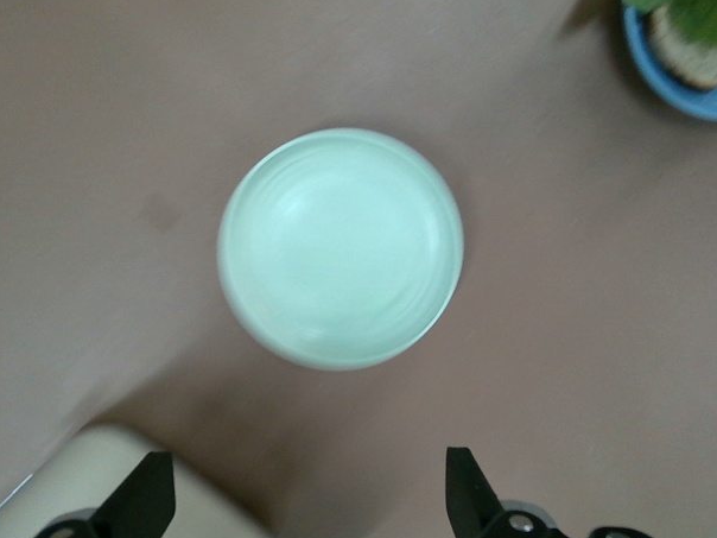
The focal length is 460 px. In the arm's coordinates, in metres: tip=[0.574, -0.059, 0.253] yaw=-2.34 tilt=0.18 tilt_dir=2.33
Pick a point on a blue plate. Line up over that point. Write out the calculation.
Blue plate: at (340, 257)
Where the gripper would land: (332, 279)
Error right in the image ≈ 0.007 m
Error up in the image ≈ 0.020 m
Image right, in the arm's axes = (cos(yaw), sin(yaw)) = (cos(-2.34), sin(-2.34)) = (-0.696, -0.718)
Image up, in the arm's axes = (-sin(yaw), cos(yaw)) = (0.718, -0.696)
Move = error right × image right + error up × image up = 0.007 × (-0.696, -0.718) + 0.020 × (0.718, -0.696) = (0.009, -0.019) m
Goal = tip + move = (0.574, -0.059) + (0.009, -0.019) = (0.583, -0.078) m
Distance to move = √(0.009² + (-0.019)²) = 0.021 m
Lined up already (within 0.02 m)? 0.021 ≥ 0.02, so no
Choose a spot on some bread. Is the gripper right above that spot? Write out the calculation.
Bread: at (690, 61)
Where the gripper would land: (332, 279)
Error right in the image ≈ 0.287 m
Error up in the image ≈ 0.172 m
Image right, in the arm's axes = (cos(yaw), sin(yaw)) = (cos(-2.34), sin(-2.34)) = (-0.696, -0.718)
Image up, in the arm's axes = (-sin(yaw), cos(yaw)) = (0.718, -0.696)
Move = error right × image right + error up × image up = 0.287 × (-0.696, -0.718) + 0.172 × (0.718, -0.696) = (-0.076, -0.326) m
Goal = tip + move = (0.574, -0.059) + (-0.076, -0.326) = (0.498, -0.385) m
Distance to move = √((-0.076)² + (-0.326)²) = 0.335 m
Lined up (within 0.02 m)? 0.335 ≥ 0.02, so no
